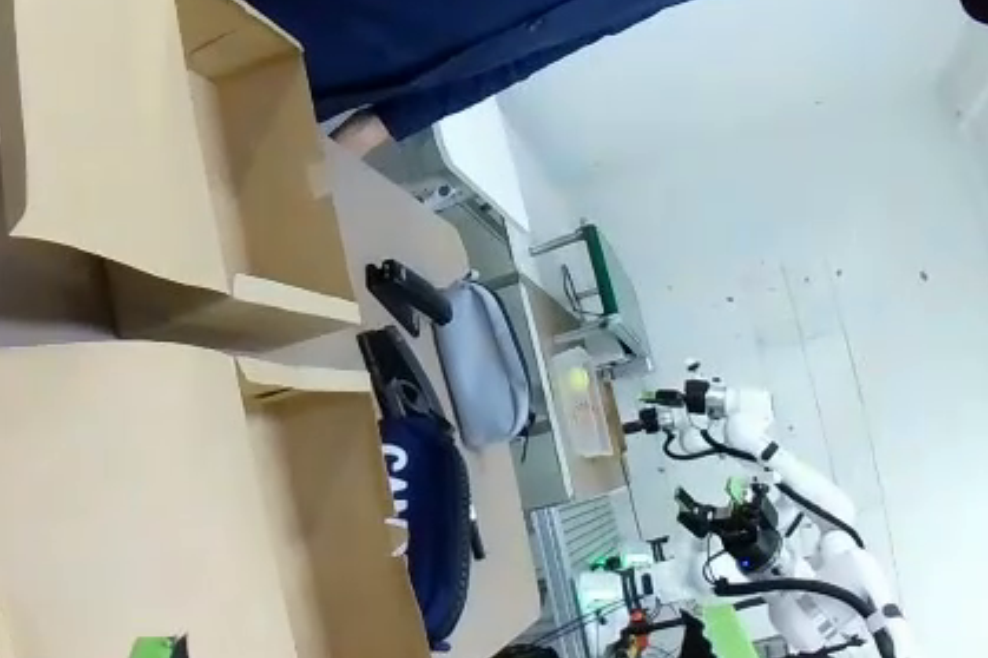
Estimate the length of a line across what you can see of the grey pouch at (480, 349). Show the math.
Actual size ≈ 22.4 cm
Opposite edges: (462, 280), (504, 440)
Apparent size = √((504 - 462)² + (440 - 280)²) = 165 px
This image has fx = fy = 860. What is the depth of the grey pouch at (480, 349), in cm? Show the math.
Depth = focal length · actual size / apparent size = 860 · 22.4 / 165 = 116.8 cm
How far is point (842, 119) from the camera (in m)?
3.214
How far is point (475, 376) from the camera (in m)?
1.118
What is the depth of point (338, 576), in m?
0.651
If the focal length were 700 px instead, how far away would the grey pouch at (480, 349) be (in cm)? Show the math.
Depth = focal length · actual size / apparent size = 700 · 22.4 / 165 = 95.0 cm
